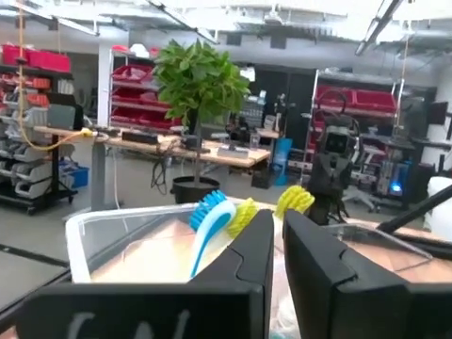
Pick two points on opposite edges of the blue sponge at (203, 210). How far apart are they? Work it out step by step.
True size ≈ 6.3 cm
Endpoints: (189, 225), (221, 192)
Size in pixels = sqrt((221 - 189)^2 + (225 - 192)^2) = 46 px
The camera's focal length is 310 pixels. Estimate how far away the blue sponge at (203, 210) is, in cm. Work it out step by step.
Distance = focal length * true size / size in pixels = 310 * 6.3 / 46 = 42.5 cm
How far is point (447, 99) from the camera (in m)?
4.25
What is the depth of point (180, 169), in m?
3.61
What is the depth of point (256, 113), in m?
4.98
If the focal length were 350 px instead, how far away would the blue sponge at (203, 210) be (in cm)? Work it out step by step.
Distance = focal length * true size / size in pixels = 350 * 6.3 / 46 = 47.9 cm
